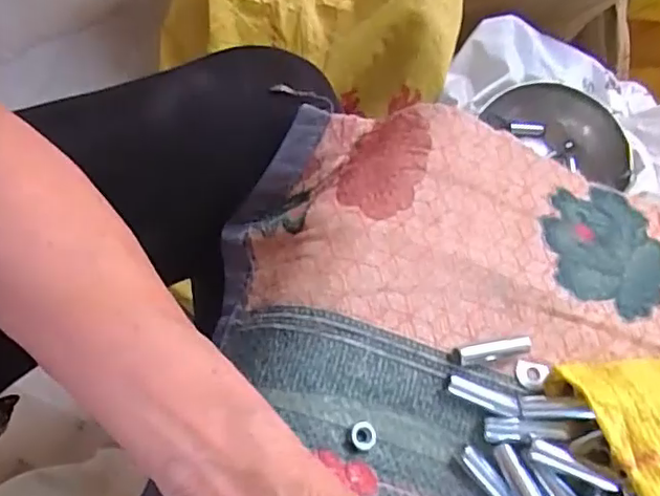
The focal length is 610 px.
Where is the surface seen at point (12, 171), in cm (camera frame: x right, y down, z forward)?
(-14.4, -3.5, 26.6)

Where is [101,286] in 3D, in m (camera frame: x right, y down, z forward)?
(-0.102, 0.017, 0.265)

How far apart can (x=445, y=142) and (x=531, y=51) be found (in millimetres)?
365

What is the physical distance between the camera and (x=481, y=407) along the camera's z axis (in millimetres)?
333

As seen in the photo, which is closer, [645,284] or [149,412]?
[149,412]

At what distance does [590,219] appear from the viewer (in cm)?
39.9

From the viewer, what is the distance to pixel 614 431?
0.294 m

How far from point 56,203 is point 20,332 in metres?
0.063

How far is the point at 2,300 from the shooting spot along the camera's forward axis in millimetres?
273

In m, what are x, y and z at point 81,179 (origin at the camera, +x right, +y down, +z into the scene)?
(-0.121, -0.033, 0.288)

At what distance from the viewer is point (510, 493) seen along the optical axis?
32.0 cm

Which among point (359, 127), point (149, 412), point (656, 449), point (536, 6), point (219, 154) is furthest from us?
point (536, 6)

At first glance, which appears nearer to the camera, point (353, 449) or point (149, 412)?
point (149, 412)

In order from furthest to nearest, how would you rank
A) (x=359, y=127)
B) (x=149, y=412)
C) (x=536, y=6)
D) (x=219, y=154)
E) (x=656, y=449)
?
1. (x=536, y=6)
2. (x=359, y=127)
3. (x=219, y=154)
4. (x=656, y=449)
5. (x=149, y=412)

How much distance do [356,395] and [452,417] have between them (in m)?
0.054

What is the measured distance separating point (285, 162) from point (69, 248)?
0.467 ft

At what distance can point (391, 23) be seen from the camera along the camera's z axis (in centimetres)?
63.9

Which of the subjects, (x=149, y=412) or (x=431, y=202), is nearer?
(x=149, y=412)

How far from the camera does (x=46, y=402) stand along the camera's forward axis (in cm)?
67.8

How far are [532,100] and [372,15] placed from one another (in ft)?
0.644

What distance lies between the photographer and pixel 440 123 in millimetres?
385

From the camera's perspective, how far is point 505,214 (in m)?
0.376

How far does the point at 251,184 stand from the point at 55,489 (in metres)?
0.396
